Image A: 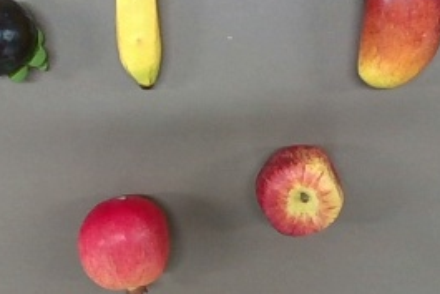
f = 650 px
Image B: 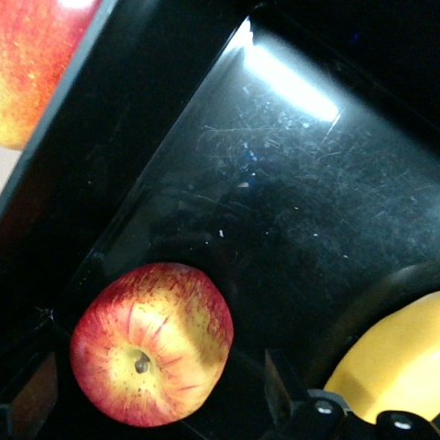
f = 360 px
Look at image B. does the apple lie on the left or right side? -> Left.
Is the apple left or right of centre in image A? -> Right.
